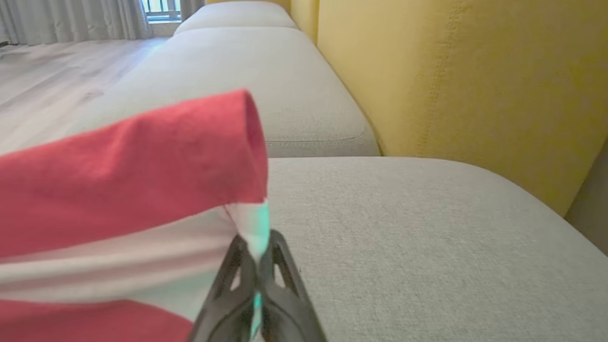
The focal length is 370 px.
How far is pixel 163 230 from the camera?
0.099 meters

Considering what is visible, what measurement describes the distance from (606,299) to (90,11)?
4067 mm

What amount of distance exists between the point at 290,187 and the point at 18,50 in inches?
151.39

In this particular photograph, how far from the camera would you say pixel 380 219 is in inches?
13.09

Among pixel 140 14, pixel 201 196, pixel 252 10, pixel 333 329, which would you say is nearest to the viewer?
pixel 201 196

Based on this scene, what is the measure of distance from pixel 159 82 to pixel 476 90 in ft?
1.903

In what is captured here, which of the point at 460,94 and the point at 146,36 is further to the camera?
the point at 146,36

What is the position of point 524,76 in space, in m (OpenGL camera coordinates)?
(0.289, 0.122, -0.537)

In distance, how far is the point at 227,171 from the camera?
9.2 cm

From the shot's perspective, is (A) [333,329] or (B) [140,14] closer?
(A) [333,329]

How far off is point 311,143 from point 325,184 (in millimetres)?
225

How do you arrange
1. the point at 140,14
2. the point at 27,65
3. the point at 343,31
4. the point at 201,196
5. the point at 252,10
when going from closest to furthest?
the point at 201,196 → the point at 343,31 → the point at 252,10 → the point at 27,65 → the point at 140,14

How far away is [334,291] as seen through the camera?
24.8 cm

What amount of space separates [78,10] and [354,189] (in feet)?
12.847

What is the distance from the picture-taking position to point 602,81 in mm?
552

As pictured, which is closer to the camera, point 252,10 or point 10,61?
point 252,10

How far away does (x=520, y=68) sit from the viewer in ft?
1.746

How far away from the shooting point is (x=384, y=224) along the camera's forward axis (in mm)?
324

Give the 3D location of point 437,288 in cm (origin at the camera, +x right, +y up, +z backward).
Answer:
(9.3, -8.3, -26.3)

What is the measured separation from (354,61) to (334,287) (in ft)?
2.423

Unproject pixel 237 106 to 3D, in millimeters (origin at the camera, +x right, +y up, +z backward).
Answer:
(-17, 16, -94)

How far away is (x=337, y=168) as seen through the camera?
432 millimetres

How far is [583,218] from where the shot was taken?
0.643m
